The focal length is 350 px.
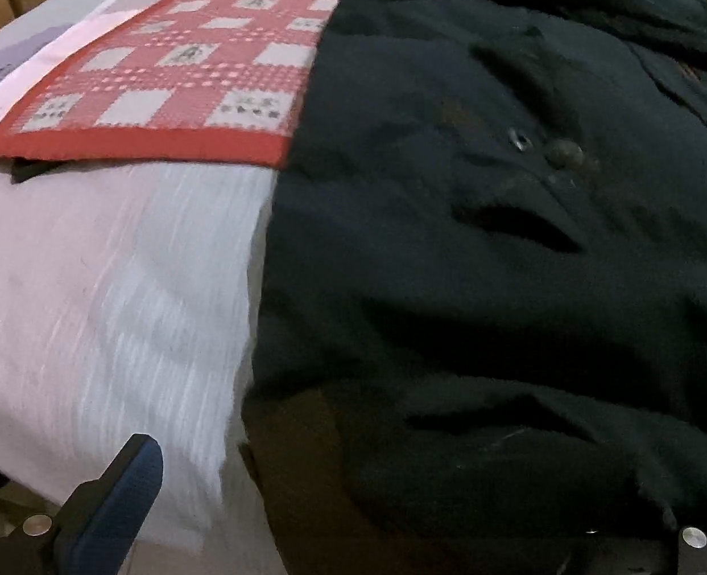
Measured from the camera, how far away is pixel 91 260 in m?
0.106

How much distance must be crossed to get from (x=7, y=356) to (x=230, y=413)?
9.1 cm

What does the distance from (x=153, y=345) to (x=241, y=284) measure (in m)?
0.035

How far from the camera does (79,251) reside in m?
0.107

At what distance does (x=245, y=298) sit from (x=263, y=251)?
0.018m

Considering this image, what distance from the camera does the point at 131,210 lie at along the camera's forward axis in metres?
0.119

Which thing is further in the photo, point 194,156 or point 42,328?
point 194,156

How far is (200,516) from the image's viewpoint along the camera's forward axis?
0.083m

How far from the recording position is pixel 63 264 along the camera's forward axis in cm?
10.4

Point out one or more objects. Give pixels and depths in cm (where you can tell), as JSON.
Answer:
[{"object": "large dark navy jacket", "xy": [513, 273]}, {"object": "pale bedsheet", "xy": [76, 319], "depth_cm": 9.5}, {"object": "brown ribbed hem", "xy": [315, 501]}]

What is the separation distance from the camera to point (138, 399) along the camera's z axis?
3.51 inches

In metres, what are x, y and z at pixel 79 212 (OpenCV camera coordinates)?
(-0.112, -0.033, 0.116)

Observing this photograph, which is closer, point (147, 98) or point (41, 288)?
point (41, 288)

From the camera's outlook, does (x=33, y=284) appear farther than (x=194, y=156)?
No

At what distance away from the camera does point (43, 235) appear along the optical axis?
108mm

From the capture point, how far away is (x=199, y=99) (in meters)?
0.155

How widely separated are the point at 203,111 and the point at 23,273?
11.2 centimetres

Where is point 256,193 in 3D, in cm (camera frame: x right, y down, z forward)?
(-3.6, -3.5, 12.8)
